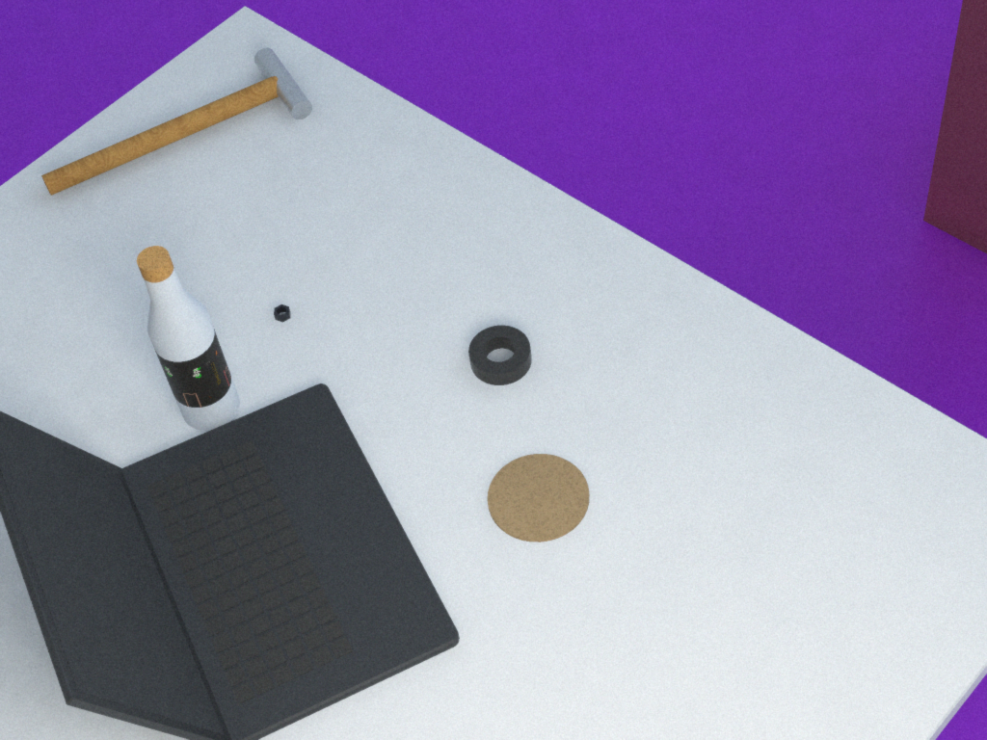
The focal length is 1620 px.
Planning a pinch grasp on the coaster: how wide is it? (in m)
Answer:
0.1 m
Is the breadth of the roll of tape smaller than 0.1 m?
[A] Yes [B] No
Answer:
[A]
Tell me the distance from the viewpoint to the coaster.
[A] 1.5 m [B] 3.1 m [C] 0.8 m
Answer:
[A]
